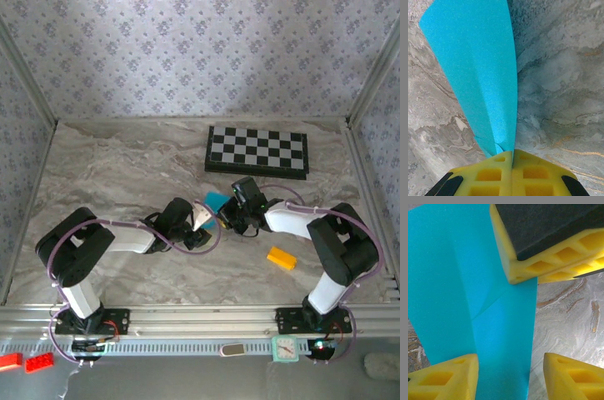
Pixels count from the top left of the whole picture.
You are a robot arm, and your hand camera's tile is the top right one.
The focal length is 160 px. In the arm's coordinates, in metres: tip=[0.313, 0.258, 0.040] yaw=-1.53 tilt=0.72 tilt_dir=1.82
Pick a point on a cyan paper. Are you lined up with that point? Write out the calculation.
Cyan paper: at (481, 69)
Spot straight below the gripper: (534, 135)
Offset right in the picture ≈ -0.041 m
Offset up in the picture ≈ 0.039 m
Picture right, in the arm's axes = (cos(yaw), sin(yaw)) = (cos(-1.53), sin(-1.53)) = (0.041, -0.999)
Picture up, in the arm's axes = (-sin(yaw), cos(yaw)) = (0.999, 0.041)
Move = offset right · picture right + offset up · picture up = -0.041 · (0.041, -0.999) + 0.039 · (0.999, 0.041) = (0.037, 0.043) m
New position = tip + move = (0.313, 0.258) + (0.037, 0.043) = (0.350, 0.301) m
Distance to move = √(0.037² + 0.043²) = 0.057 m
Lined up (within 0.02 m)? 0.057 ≥ 0.02, so no
